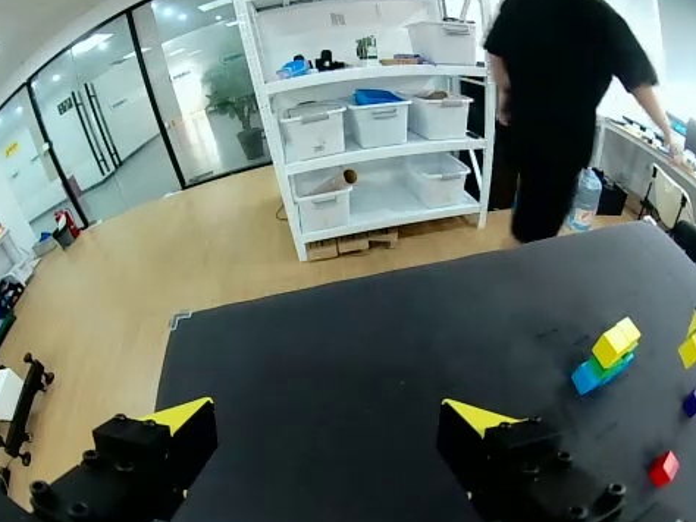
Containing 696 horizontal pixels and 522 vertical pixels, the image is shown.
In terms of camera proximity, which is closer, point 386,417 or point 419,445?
point 419,445

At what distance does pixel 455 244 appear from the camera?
1713 mm

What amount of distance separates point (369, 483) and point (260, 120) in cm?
310.2

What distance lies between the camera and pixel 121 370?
4.017ft

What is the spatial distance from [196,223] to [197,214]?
154mm

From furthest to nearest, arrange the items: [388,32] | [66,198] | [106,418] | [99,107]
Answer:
[66,198] > [99,107] > [388,32] > [106,418]

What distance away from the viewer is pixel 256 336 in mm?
407

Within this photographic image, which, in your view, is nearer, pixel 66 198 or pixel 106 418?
pixel 106 418

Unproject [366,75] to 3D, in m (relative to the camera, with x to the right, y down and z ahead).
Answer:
(0.099, -0.869, 1.256)

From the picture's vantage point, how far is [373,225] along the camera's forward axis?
168.4 centimetres

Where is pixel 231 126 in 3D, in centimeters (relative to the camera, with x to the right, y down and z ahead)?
(-112.7, -136.6, 272.4)

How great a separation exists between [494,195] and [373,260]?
3.165ft

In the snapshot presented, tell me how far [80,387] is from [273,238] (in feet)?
5.065

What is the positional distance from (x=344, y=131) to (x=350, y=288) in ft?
4.110

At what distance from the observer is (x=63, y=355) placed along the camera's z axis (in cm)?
129.0

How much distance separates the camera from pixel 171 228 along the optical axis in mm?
2315

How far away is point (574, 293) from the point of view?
401 mm

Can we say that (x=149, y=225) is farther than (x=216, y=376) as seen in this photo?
Yes

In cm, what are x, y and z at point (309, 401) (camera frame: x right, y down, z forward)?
(-4.3, 15.9, 32.5)

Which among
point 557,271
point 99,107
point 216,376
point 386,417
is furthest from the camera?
point 99,107

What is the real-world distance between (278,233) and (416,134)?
1074mm

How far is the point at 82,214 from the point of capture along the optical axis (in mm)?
2670

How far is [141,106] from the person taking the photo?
2.290 metres
